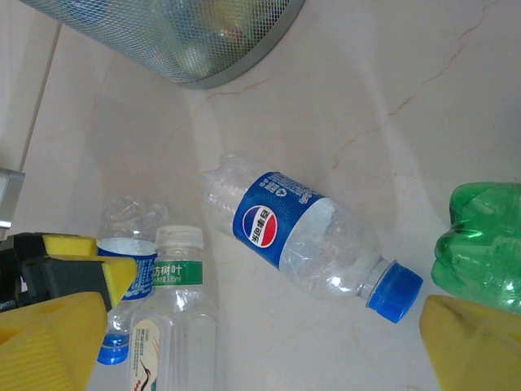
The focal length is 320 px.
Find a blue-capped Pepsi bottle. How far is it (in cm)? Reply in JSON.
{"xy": [306, 244], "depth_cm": 18.4}
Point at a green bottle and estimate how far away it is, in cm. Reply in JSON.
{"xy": [484, 244], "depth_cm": 13.9}
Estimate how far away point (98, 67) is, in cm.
46.4
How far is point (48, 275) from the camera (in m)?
0.203
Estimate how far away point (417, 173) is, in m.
0.208
